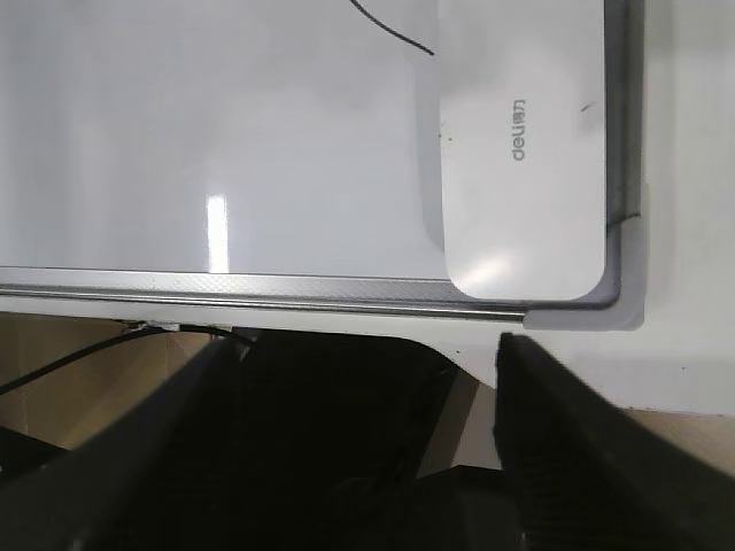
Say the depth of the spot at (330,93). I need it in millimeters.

About 274 millimeters

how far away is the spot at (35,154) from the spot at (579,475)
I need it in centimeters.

About 35.5 centimeters

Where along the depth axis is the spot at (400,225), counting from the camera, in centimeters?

About 27.0 centimeters

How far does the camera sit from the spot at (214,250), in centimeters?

About 30.5 centimeters

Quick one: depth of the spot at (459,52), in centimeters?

About 22.3 centimeters

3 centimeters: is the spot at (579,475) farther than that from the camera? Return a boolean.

True

